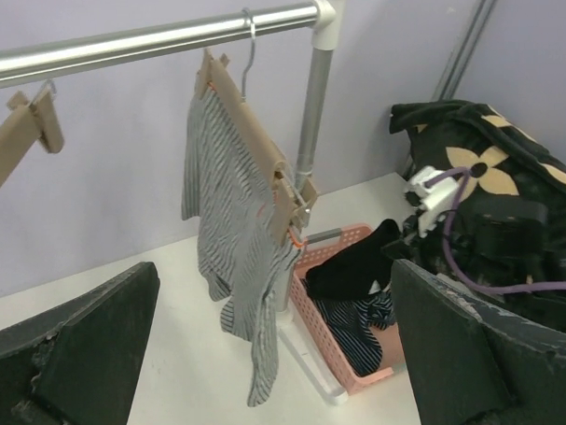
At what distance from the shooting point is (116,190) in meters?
0.69

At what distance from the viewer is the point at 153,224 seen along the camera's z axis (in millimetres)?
789

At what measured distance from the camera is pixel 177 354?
2.209ft

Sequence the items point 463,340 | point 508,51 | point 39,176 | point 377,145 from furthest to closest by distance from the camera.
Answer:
point 377,145 → point 508,51 → point 39,176 → point 463,340

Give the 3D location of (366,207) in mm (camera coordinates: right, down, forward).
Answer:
(210, -12, 1015)

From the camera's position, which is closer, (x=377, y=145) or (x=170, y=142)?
(x=170, y=142)

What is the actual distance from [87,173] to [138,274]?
58.7cm

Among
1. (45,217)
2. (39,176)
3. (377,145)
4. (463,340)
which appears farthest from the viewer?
(377,145)

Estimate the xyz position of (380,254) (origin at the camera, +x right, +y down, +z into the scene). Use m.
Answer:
(0.146, 0.063, 0.604)

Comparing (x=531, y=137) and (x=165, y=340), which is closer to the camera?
(x=165, y=340)

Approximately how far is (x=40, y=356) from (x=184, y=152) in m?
0.67

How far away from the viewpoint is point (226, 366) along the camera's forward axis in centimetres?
67.0

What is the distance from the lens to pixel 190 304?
745 mm

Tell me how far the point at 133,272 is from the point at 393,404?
652 millimetres

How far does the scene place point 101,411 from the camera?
10.3 cm

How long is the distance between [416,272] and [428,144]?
827 mm

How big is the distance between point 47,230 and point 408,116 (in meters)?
0.75

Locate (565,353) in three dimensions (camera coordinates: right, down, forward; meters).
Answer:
(0.045, 0.023, 0.064)

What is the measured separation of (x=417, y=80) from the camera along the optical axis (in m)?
0.94

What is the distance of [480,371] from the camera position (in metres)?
0.08

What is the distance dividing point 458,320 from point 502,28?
95.5cm

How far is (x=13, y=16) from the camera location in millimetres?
468

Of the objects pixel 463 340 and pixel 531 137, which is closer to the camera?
pixel 463 340
